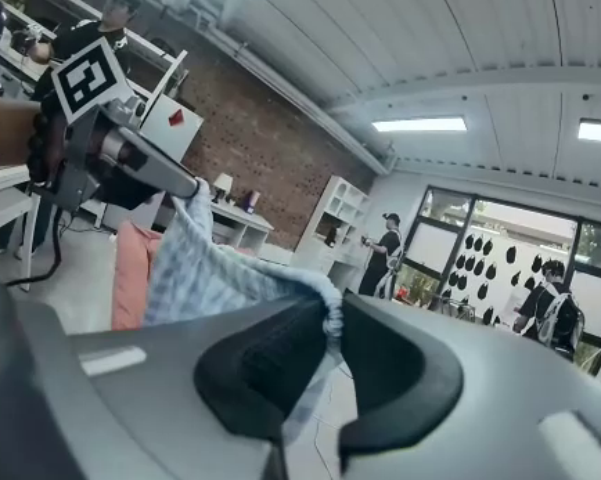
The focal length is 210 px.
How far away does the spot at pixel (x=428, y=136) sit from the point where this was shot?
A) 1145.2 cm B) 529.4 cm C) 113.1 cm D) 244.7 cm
D
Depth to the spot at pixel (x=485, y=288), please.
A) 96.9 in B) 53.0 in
A
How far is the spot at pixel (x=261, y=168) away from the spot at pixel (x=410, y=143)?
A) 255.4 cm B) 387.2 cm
A
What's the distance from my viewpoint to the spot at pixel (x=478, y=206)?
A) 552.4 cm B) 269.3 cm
B
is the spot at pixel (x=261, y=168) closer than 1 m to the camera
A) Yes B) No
B
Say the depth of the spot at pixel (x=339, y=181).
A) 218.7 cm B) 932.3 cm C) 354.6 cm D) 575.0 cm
C
